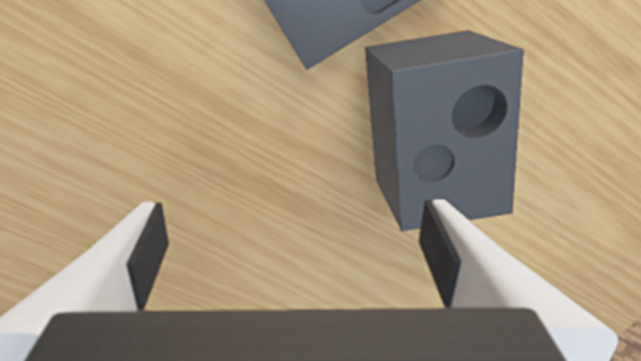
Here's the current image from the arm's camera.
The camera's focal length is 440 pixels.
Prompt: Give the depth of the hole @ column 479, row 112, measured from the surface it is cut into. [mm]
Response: 16

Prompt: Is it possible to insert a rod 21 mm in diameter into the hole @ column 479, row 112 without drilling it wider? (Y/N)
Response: Y

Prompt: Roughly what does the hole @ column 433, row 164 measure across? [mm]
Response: 25

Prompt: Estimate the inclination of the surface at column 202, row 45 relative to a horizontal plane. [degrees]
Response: 0

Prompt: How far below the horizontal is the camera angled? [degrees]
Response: 62

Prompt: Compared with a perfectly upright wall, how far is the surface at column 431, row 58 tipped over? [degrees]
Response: 2

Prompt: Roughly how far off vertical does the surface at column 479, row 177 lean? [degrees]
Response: 90

